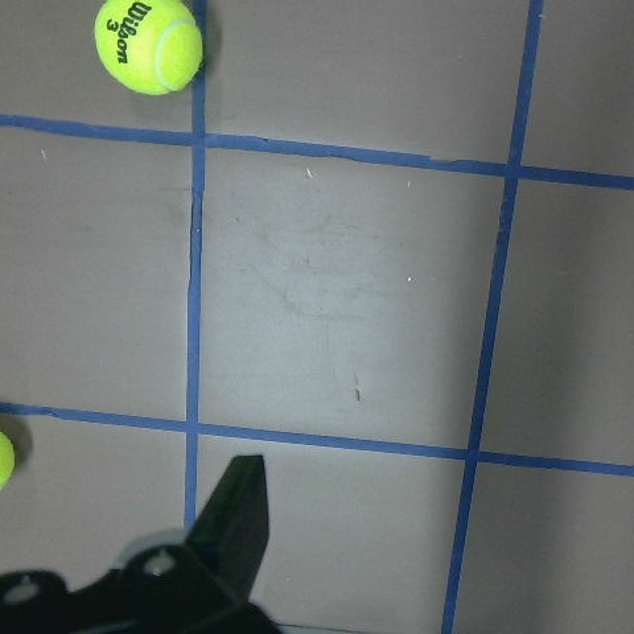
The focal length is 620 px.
> How far are you from the tennis ball at pixel (148, 40)? Measure from the fingertips. Reply in plain English.
355 mm from the fingertips.
